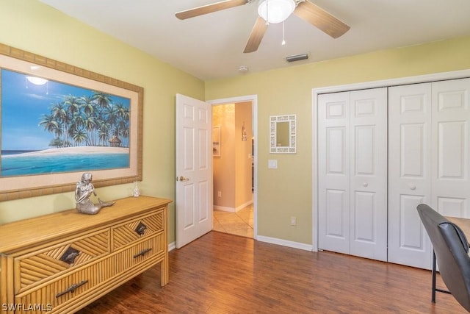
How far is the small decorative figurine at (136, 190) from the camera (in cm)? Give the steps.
Edge pixels: (136, 181), (136, 197)
True size: about 17.4 cm
Size in the image = 197 - 181 = 16 px
Focal length: about 220 px
Depth = focal length * true size / size in the image = 220 * 17.4 / 16 = 239.2 cm
